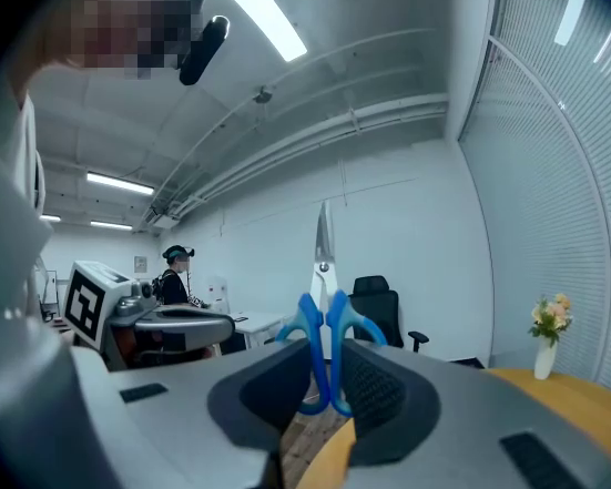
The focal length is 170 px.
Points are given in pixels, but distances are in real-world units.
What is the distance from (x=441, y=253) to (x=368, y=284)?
2.758ft

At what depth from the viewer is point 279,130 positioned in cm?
236.9

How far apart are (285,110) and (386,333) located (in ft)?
9.375

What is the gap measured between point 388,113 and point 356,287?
1.866 meters

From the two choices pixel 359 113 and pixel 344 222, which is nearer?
pixel 359 113

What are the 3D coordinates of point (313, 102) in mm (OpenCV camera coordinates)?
(58, -1962, 1950)

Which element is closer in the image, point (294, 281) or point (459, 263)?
point (459, 263)

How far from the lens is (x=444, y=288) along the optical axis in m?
1.324

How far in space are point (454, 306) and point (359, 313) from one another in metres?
1.005

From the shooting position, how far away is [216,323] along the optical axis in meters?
0.158

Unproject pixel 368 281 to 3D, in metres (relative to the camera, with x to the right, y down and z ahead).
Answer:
(0.640, 0.371, 1.593)

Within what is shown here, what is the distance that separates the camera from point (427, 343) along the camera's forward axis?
1343 millimetres

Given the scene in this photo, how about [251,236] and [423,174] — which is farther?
[251,236]

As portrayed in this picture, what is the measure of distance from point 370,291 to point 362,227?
731mm

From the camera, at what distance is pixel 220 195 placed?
331.8 cm

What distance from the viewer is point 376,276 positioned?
1.577m

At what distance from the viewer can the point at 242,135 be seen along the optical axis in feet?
7.518

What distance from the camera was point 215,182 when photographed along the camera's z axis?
2452 mm

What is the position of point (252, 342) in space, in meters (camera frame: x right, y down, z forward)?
(-0.549, 0.958, 1.492)

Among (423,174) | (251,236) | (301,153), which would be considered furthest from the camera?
(251,236)

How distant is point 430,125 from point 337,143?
1.270 meters

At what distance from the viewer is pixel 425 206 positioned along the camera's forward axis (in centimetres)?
152.6

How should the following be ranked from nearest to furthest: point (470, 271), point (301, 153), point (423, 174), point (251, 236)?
point (470, 271)
point (423, 174)
point (301, 153)
point (251, 236)
